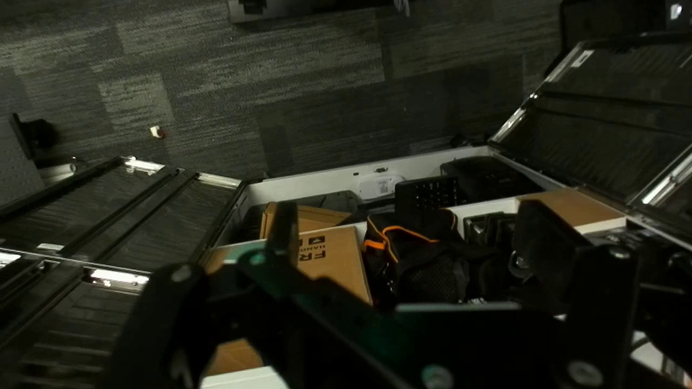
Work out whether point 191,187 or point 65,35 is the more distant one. Point 65,35
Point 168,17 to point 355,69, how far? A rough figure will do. About 0.7 meters
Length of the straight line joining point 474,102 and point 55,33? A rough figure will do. About 1.5 meters
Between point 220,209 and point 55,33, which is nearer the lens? Point 220,209
